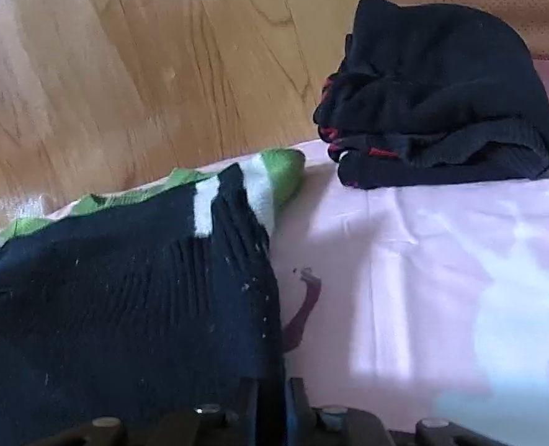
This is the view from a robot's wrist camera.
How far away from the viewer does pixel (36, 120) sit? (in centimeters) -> That's 48.9 cm.
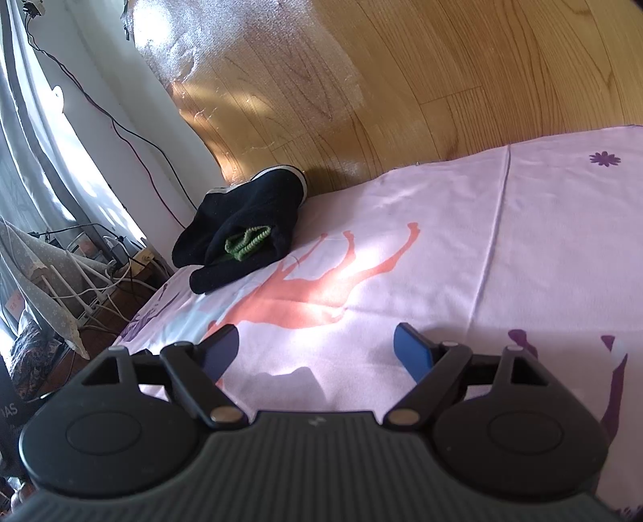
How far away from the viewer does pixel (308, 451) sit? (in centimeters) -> That's 4.7 cm.
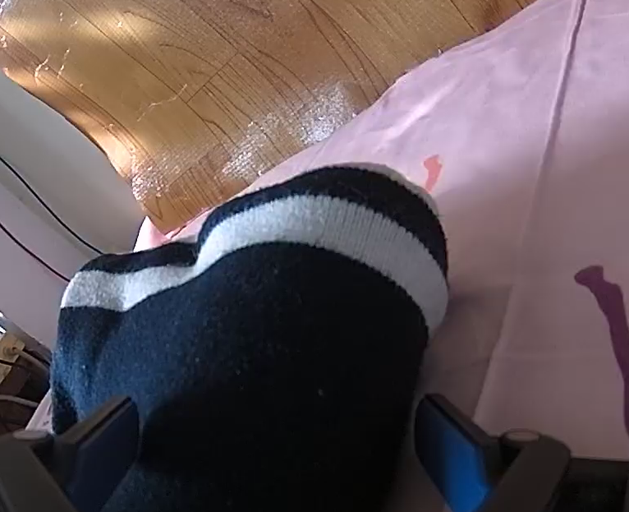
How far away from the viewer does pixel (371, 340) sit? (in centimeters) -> That's 13.8 cm.
